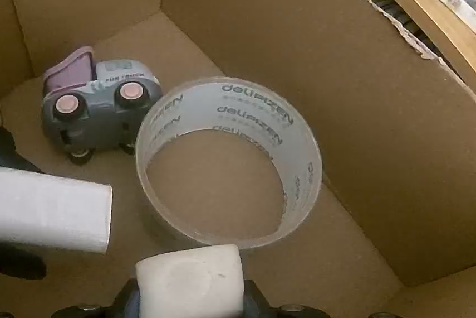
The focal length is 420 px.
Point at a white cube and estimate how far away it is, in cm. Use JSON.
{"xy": [190, 305], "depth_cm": 13.1}
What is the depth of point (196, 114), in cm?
20.6
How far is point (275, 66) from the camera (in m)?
0.194
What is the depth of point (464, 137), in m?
0.124
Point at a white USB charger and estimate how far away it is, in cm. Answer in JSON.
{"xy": [40, 207], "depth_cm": 13.3}
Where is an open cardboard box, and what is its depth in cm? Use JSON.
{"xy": [369, 70], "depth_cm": 14.5}
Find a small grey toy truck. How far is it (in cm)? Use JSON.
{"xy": [98, 109], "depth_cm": 18.3}
